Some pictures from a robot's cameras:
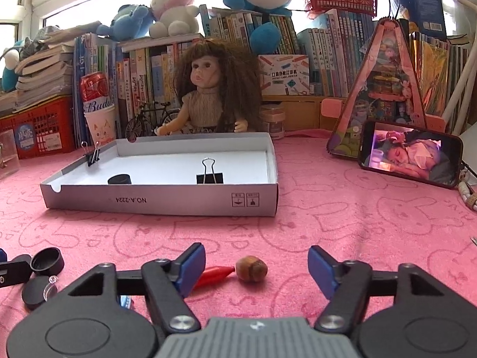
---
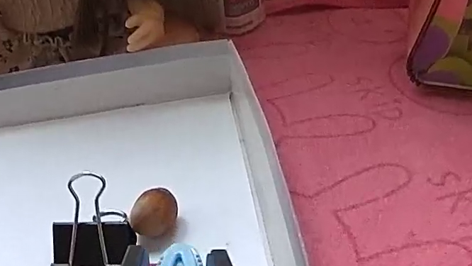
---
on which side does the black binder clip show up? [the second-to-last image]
left
